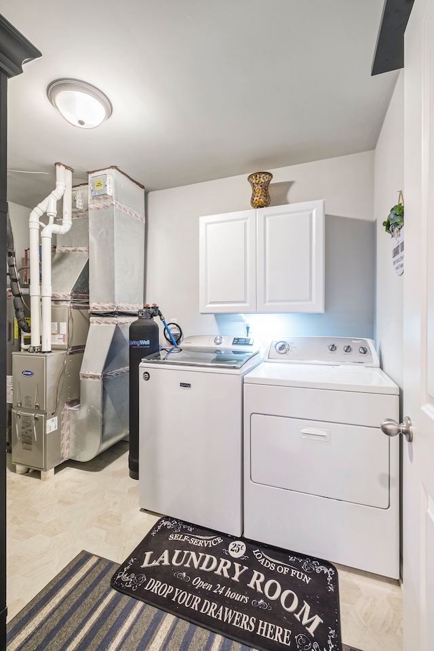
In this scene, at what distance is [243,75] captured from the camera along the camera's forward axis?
154 centimetres

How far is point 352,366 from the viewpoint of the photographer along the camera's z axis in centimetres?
196

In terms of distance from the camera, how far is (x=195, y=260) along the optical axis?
2.79 metres

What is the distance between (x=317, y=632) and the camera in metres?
1.20

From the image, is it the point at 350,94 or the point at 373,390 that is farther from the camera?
the point at 350,94

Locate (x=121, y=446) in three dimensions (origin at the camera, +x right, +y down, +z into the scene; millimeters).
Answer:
(-965, 1223, 2967)

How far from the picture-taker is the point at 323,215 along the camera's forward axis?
2008 millimetres

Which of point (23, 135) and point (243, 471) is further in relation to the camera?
point (23, 135)

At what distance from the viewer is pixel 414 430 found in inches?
29.7

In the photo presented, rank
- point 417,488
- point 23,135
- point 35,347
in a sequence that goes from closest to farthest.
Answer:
1. point 417,488
2. point 23,135
3. point 35,347

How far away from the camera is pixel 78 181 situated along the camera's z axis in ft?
9.18

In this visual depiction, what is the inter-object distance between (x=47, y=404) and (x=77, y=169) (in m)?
2.02

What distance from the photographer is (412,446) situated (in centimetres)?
79

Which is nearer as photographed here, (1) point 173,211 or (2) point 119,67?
(2) point 119,67

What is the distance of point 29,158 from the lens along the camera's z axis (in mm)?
2352

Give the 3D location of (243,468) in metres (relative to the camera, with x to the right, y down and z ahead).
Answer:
(0.15, 0.83, 1.69)

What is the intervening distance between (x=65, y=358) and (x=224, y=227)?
5.72 ft

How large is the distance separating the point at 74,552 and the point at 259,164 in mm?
2944

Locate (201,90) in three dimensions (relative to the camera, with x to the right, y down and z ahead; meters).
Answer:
(-0.09, -1.32, 1.64)

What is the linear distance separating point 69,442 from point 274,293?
216 centimetres

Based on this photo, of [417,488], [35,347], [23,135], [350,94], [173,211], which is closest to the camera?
[417,488]

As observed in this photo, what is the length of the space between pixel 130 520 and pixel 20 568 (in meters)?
0.59

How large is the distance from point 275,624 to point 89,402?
6.36ft
